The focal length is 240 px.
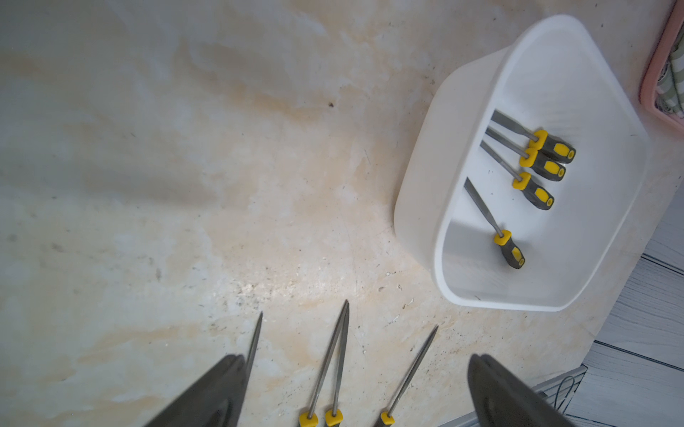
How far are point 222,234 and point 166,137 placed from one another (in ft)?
0.18

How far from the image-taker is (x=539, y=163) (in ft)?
0.77

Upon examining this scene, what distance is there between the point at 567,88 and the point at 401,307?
20.9 centimetres

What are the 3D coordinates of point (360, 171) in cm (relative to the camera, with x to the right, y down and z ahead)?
(0.9, -3.4, 17.0)

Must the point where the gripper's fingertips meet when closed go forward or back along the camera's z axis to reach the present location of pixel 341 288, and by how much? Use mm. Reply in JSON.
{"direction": "forward", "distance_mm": 101}

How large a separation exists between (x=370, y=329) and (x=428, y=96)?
192 mm

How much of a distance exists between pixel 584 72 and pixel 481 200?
106 millimetres

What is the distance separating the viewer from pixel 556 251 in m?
0.27

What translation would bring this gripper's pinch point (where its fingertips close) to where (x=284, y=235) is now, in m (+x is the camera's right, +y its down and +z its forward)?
(-0.043, -0.042, 0.067)

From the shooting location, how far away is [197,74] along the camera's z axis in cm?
11.7

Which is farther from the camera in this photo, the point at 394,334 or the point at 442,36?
the point at 394,334

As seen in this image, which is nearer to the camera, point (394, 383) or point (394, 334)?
point (394, 334)

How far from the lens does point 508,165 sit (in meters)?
0.23

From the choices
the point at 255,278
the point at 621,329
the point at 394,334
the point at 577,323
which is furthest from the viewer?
the point at 621,329

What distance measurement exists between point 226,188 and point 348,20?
0.376 ft

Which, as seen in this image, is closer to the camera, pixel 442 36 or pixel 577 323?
pixel 442 36

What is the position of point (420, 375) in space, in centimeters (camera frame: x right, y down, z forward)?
(8.9, 17.4, 28.9)

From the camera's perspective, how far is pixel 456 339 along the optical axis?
0.984ft

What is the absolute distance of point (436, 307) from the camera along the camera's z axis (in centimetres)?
26.1

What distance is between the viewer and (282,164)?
147 mm

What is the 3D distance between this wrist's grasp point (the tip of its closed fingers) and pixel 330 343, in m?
0.13

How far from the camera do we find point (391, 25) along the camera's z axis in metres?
0.15

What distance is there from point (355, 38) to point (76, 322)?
0.21m

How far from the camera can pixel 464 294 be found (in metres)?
0.17

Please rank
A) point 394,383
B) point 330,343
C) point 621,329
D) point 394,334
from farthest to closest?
point 621,329, point 394,383, point 394,334, point 330,343

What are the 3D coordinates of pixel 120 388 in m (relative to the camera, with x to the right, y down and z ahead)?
(-0.141, 0.097, 0.148)

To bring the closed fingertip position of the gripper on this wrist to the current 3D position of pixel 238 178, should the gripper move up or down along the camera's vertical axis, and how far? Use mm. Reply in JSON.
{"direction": "up", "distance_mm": 74}
